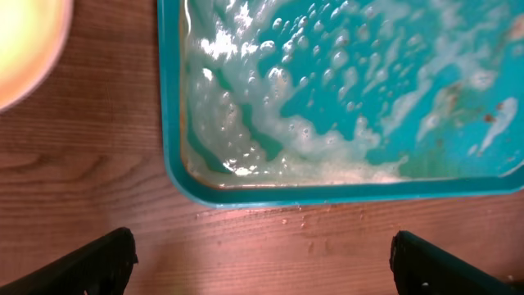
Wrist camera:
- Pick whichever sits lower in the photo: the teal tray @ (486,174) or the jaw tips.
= the jaw tips
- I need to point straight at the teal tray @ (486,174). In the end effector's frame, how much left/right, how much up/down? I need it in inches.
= right by 10.1, down by 3.4
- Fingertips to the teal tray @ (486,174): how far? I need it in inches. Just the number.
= 12.9
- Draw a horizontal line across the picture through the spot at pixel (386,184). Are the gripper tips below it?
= yes
